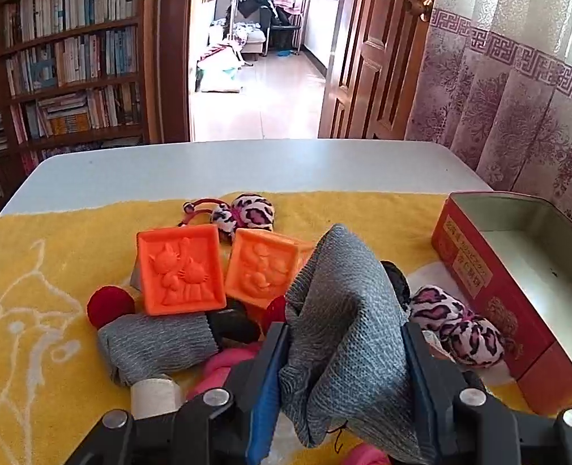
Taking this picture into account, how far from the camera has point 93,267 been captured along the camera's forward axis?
1.049 feet

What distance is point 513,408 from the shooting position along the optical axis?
0.203 meters

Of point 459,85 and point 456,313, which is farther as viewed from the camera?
point 459,85

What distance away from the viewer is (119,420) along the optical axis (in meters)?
0.068

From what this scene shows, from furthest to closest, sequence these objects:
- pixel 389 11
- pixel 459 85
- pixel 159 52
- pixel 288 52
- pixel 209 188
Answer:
pixel 288 52 → pixel 159 52 → pixel 389 11 → pixel 459 85 → pixel 209 188

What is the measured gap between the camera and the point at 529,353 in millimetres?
209

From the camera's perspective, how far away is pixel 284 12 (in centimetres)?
386.3

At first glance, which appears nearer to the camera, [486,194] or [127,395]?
[127,395]

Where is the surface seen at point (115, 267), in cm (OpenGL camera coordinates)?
(-17.4, -3.3, -32.2)

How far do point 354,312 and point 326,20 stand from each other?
4.317m

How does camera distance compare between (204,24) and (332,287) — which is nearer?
(332,287)

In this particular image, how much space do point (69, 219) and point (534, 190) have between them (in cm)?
70.2

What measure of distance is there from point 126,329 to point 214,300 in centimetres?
6.6

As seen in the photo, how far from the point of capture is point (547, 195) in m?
0.462

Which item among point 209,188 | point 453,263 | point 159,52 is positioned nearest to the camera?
point 453,263

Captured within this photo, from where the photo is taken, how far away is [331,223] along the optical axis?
1.294 ft

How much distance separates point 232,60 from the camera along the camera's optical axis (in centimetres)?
295.5

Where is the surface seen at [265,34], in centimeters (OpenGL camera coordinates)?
(-35.3, 250.5, -392.6)

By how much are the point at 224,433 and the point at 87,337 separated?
0.246 metres

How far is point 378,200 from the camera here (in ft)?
1.443

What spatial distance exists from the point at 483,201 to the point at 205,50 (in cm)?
331.2

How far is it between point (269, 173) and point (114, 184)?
22.8 centimetres

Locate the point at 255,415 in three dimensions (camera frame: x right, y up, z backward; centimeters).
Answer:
(-0.8, -4.2, -7.2)
